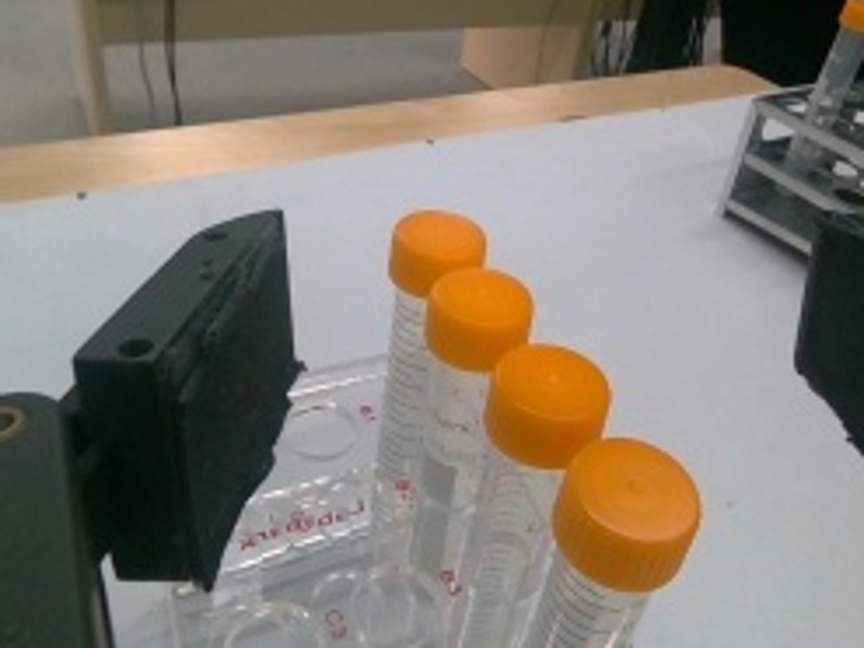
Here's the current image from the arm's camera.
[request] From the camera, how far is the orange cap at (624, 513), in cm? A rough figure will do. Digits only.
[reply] 11
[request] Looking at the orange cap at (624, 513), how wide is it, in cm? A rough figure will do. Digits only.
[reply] 2
